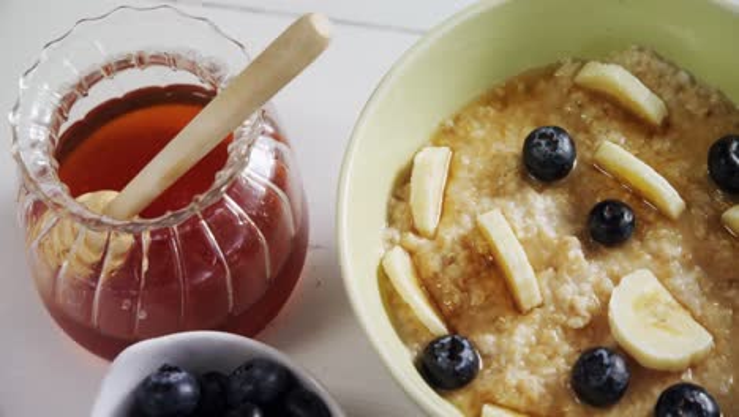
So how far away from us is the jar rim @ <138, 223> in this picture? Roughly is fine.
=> 0.53 m
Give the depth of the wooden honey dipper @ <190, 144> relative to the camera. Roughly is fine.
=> 0.52 m
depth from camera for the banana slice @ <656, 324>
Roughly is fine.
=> 0.53 m
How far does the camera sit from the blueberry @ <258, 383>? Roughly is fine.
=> 0.53 m
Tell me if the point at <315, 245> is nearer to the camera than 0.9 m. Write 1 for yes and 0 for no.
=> 1
